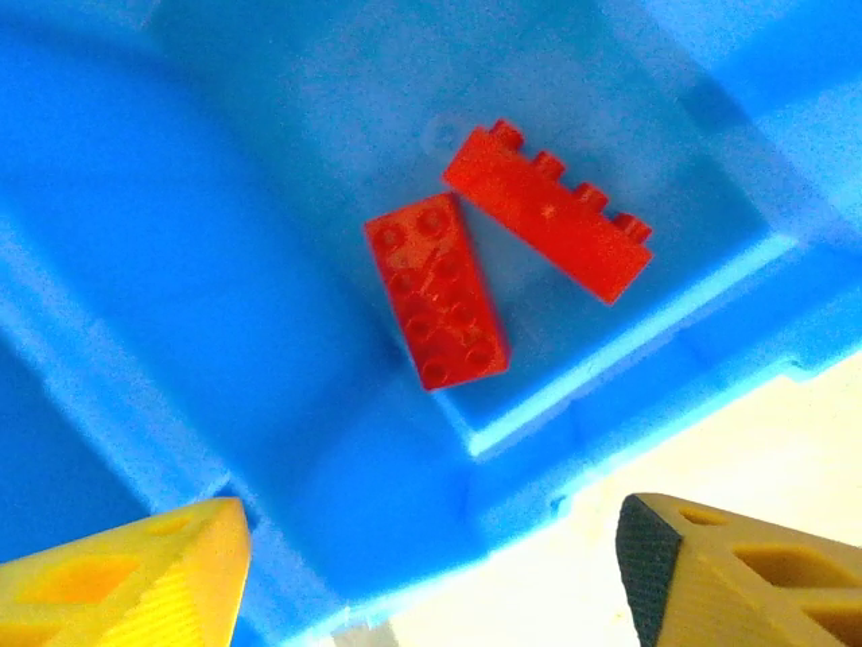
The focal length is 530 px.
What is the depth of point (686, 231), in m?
0.175
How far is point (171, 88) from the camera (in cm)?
18.8
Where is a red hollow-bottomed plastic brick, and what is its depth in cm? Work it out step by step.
Position in the image: (420, 241)
Edge pixels: (408, 206), (467, 380)
Size in pixels = √((467 − 408)² + (380 − 206)²) = 184 px
True size ≈ 6.3 cm
Distance = focal length × true size ÷ size in pixels = 530 × 6.3 ÷ 184 = 18.1 cm
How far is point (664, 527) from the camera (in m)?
0.077
